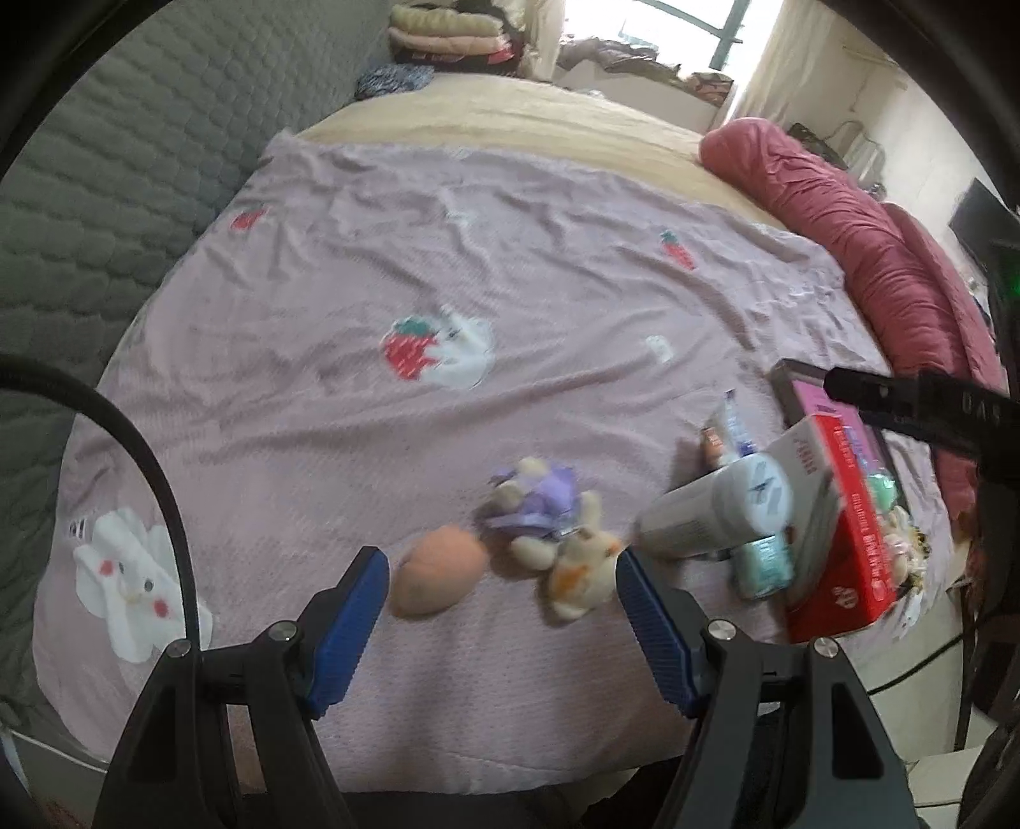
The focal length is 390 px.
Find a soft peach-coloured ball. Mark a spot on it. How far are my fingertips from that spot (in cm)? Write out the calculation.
Where the fingertips would meet: pixel (504, 547), depth ≈ 13.1 cm
Soft peach-coloured ball: pixel (438, 570), depth ≈ 19.9 cm
Forward = object depth - fingertip depth = 19.9 - 13.1 = 6.8 cm
Right of the fingertips ≈ -3.5 cm
Down from the fingertips ≈ 3.2 cm
Straight-line distance = √(forward² + right² + down²) = √(6.8² + (-3.5)² + 3.2²) = 8.3 cm
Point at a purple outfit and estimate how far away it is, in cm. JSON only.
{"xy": [551, 509], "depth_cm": 22.6}
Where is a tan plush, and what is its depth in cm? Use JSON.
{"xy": [579, 567], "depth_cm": 21.5}
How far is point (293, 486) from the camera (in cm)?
22.7
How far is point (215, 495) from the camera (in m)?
0.209
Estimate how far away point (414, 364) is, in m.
0.294
